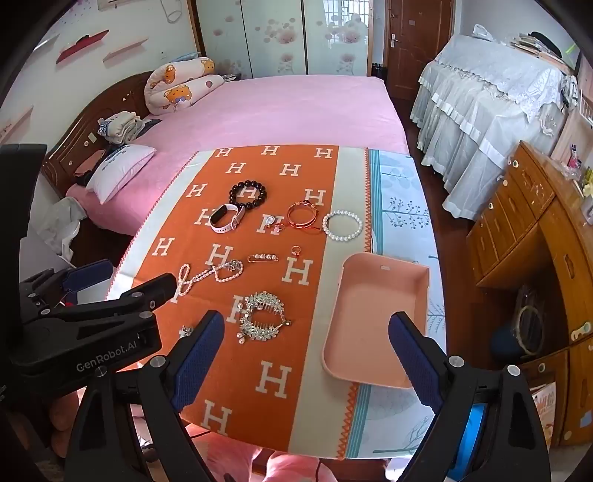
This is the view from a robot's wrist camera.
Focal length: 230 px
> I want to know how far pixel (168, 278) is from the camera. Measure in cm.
Its depth is about 14.1 centimetres.
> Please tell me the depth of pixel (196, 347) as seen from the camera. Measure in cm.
It's about 8.2 centimetres away.
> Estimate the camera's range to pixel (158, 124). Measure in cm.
Maybe 129.4 centimetres.
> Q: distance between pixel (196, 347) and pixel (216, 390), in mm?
It's about 261 millimetres.
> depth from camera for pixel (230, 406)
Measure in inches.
Depth: 10.2 inches.
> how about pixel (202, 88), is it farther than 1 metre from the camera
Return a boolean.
true
